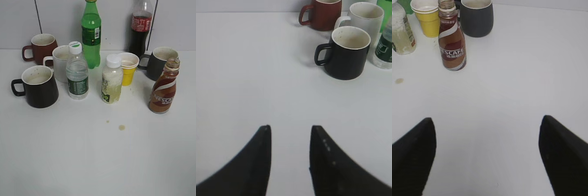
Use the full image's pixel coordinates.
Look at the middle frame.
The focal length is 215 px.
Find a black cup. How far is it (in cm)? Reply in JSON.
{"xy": [347, 52], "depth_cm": 43.1}
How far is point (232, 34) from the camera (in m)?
0.599
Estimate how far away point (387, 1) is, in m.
0.549
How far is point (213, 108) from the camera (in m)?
0.425
